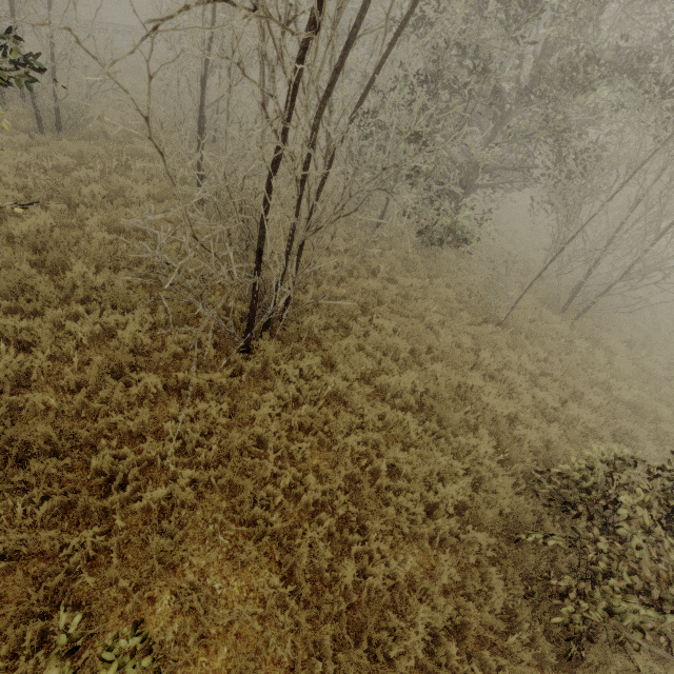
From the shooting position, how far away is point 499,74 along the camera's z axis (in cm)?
782

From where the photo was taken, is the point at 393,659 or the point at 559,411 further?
the point at 559,411

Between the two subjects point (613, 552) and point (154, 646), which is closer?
point (154, 646)

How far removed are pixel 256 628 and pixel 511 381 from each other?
7079 millimetres

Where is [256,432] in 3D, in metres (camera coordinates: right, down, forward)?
(-1.25, 1.48, 5.22)

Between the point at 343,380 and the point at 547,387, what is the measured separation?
5.62 meters

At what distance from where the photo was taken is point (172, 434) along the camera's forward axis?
4.86 metres

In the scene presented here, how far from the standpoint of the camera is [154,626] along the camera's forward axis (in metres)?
3.63

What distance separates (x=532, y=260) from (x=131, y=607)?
1758 centimetres

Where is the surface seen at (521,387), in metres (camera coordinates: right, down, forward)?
(4.39, 1.19, 8.00)

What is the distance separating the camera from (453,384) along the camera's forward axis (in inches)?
293

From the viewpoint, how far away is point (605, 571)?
4.14m

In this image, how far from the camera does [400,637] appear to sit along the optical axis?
4.08 metres

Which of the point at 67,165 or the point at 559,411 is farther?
the point at 67,165

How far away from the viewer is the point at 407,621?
4188 mm

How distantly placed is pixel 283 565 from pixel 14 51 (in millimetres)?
6998

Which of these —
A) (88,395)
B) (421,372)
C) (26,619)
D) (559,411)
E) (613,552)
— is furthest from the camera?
(559,411)

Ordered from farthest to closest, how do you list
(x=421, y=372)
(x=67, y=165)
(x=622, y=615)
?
(x=67, y=165) → (x=421, y=372) → (x=622, y=615)

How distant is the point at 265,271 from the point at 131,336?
156 inches

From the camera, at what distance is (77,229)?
26.2 ft

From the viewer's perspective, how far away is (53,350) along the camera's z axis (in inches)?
207

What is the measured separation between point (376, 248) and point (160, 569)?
33.6ft

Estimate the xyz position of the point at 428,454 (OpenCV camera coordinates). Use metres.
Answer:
(1.62, 2.09, 5.98)
